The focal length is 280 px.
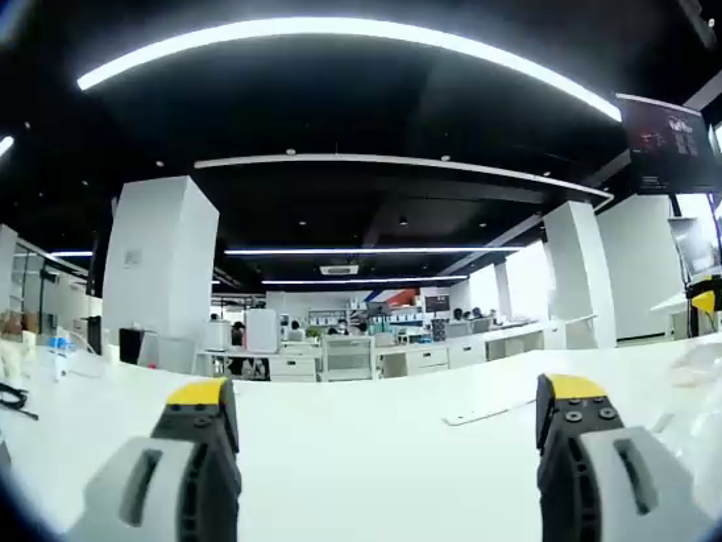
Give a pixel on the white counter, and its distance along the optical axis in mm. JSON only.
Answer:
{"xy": [351, 451], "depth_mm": 374}

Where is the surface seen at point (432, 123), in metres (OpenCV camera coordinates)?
(0.712, -1.494, 2.473)

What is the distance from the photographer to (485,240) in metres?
5.344

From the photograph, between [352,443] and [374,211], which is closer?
[352,443]

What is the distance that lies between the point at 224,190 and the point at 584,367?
383.4 centimetres

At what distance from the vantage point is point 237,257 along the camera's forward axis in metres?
5.232

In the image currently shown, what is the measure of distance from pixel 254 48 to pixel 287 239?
348.9cm

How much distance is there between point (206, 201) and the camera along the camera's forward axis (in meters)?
3.067

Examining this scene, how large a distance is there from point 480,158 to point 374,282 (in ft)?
10.742

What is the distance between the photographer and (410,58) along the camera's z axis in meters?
1.746

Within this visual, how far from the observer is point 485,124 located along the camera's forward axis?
244.4 centimetres

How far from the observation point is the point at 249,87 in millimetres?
1902

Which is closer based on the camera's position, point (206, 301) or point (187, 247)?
point (187, 247)

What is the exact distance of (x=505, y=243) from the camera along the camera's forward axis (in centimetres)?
525.1

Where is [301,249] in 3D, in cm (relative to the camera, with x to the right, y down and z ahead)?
(-111.2, -38.0, 506.6)

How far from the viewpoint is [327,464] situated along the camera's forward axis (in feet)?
1.075

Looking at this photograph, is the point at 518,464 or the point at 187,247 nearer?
the point at 518,464

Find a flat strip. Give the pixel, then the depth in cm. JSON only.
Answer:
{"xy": [481, 416], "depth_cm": 45.1}

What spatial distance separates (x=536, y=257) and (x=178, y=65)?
21.383 ft
